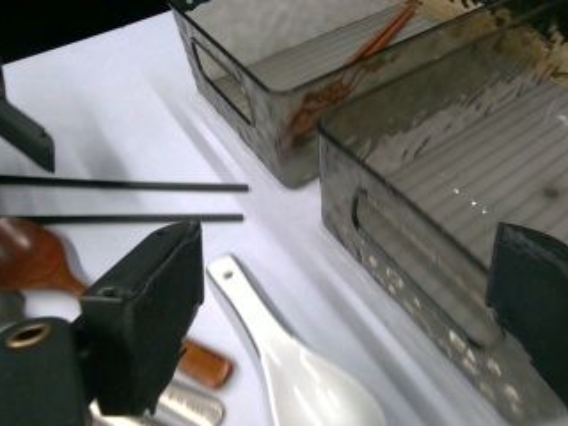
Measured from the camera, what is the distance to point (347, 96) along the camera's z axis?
8.64 inches

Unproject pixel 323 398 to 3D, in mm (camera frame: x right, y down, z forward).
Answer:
(18, 81, 166)

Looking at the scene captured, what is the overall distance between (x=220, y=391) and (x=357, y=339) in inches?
2.78

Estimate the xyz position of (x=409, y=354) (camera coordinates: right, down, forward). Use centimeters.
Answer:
(6.2, 6.9, 18.6)

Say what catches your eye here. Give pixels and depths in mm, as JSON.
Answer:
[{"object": "white spoon", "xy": [286, 368], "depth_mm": 177}]

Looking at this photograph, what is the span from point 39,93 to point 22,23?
5.38 inches

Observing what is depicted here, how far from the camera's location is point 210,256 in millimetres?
234

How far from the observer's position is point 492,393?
162mm

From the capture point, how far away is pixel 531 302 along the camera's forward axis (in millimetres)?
78

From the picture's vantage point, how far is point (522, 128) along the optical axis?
0.271m

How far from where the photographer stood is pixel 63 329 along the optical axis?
0.205 feet

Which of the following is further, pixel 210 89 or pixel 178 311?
pixel 210 89

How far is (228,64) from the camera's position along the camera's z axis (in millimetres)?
231

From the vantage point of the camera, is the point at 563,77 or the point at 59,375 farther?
the point at 563,77

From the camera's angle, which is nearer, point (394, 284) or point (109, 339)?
point (109, 339)

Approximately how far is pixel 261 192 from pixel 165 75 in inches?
6.95

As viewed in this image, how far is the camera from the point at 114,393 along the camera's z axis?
0.217 ft
